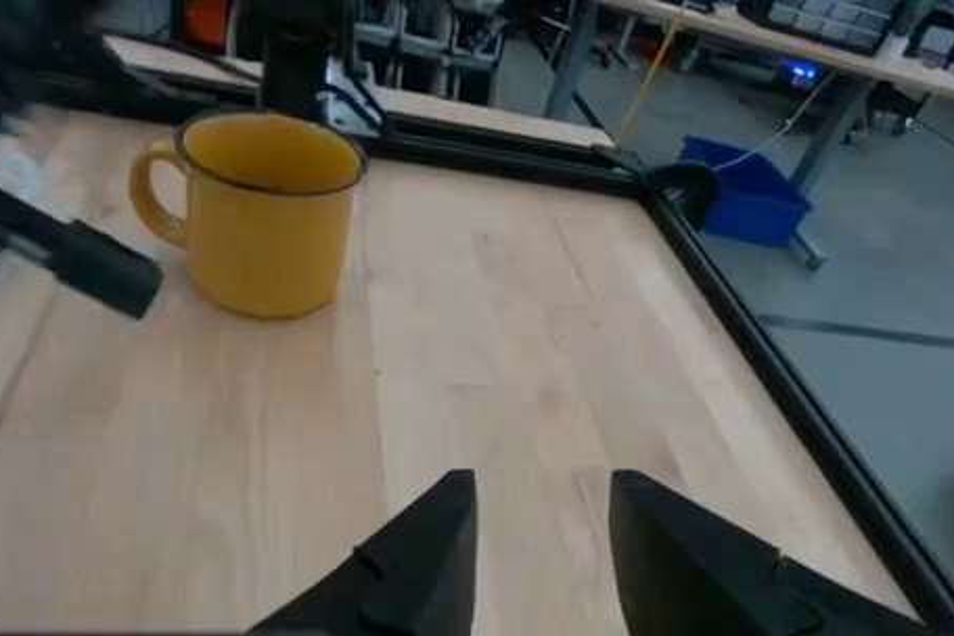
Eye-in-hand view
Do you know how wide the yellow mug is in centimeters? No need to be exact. roughly 14cm
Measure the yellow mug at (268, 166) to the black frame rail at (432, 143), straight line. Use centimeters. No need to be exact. roughly 24cm
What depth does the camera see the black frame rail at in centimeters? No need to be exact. roughly 65cm
